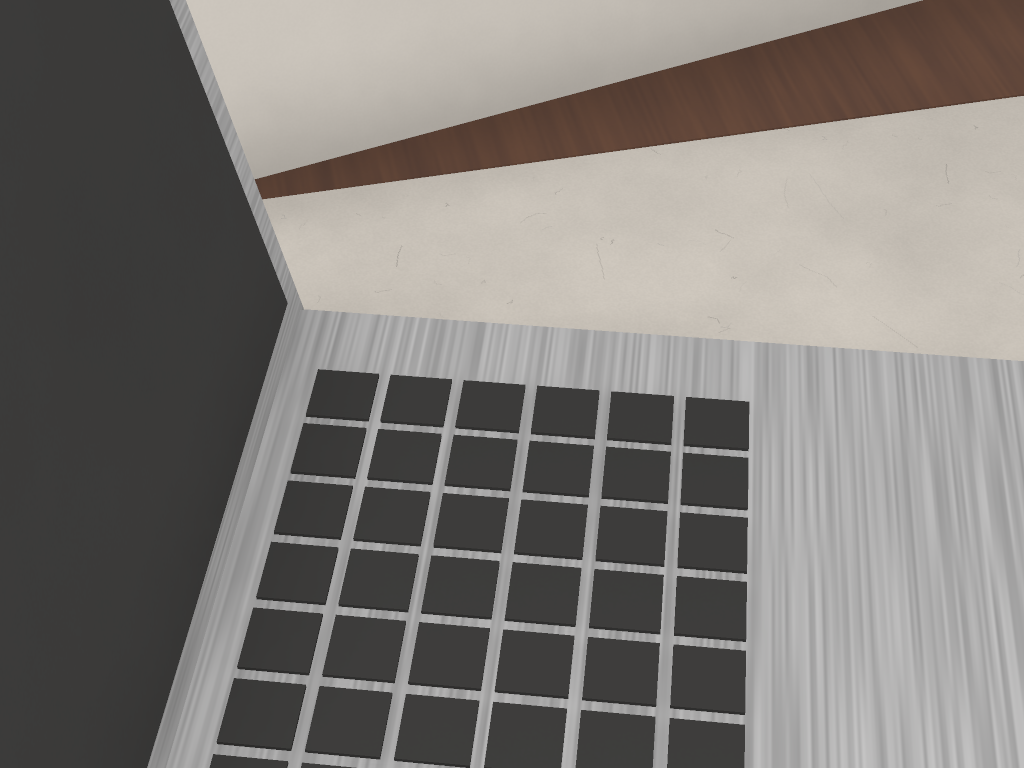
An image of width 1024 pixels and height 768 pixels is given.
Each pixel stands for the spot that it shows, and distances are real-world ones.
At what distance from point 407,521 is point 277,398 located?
54mm

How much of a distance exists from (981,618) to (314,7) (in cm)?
24.7

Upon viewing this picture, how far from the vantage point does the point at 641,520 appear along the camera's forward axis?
38.3 centimetres

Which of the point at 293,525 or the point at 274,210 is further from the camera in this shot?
the point at 274,210

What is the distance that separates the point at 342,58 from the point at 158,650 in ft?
0.677

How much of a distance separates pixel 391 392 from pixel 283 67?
115mm

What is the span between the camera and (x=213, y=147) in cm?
38.1

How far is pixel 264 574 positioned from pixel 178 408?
4.6 centimetres

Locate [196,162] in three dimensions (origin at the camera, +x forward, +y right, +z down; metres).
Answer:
(0.371, -0.072, -0.051)

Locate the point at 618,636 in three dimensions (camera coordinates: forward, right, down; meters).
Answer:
(0.361, 0.024, 0.056)

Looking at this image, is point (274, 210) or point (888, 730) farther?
point (274, 210)

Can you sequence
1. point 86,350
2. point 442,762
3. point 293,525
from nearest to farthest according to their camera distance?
point 86,350 < point 442,762 < point 293,525

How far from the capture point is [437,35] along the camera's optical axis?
1.588 ft

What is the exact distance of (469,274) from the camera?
1.518 feet

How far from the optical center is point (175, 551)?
348 millimetres

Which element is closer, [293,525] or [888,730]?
[888,730]

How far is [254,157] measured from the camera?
0.487 metres

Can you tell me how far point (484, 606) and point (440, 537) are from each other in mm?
23

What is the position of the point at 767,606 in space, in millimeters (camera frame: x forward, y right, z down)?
(367, 58, 50)

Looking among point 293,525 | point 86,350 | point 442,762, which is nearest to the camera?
point 86,350

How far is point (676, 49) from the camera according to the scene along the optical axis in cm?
52.7

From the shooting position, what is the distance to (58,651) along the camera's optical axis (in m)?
0.296

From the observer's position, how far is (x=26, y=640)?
0.285m
